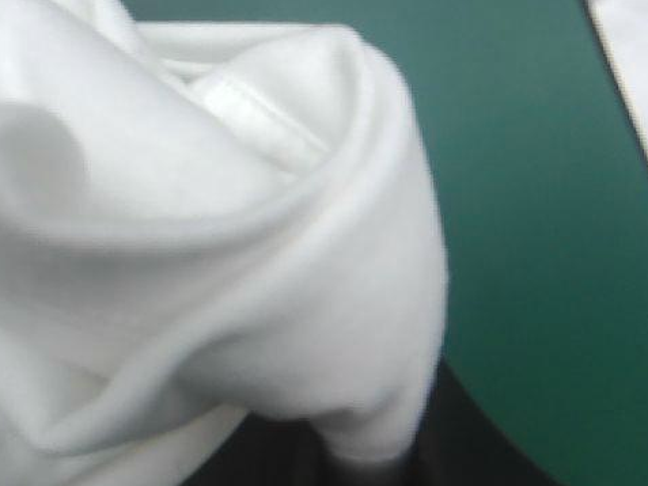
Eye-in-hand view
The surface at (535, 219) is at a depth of 18.2 centimeters.
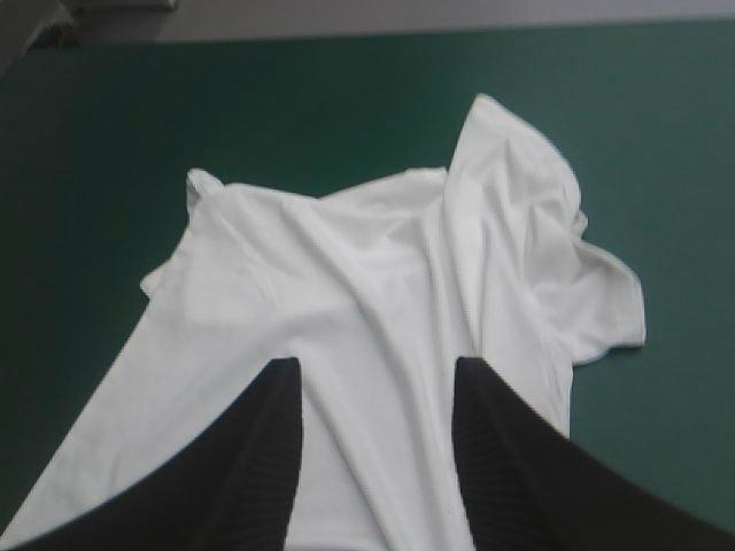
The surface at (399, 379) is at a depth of 49.1 centimeters.
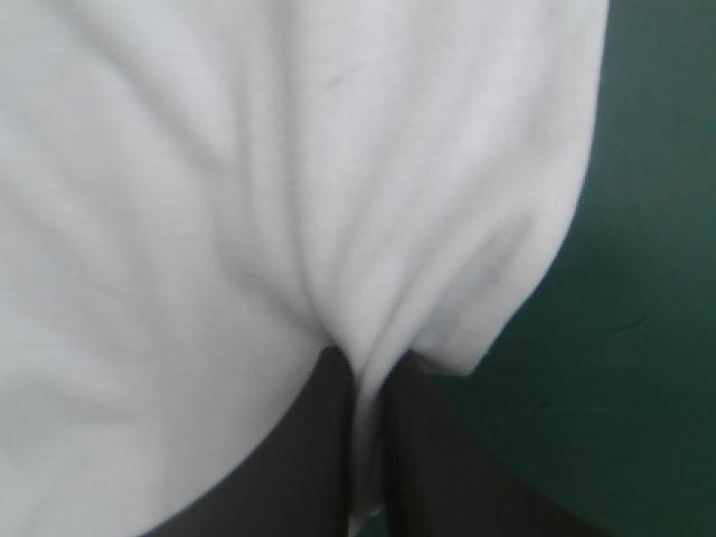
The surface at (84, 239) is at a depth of 14.3 centimeters.
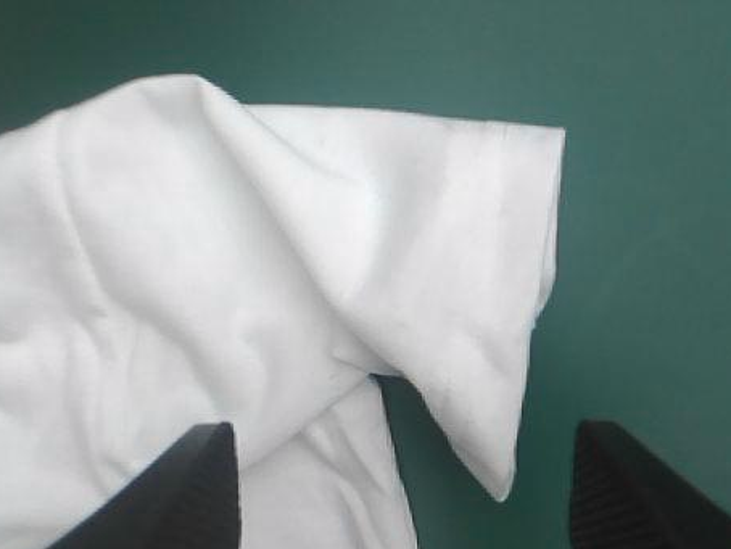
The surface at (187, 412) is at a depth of 21.6 centimeters.
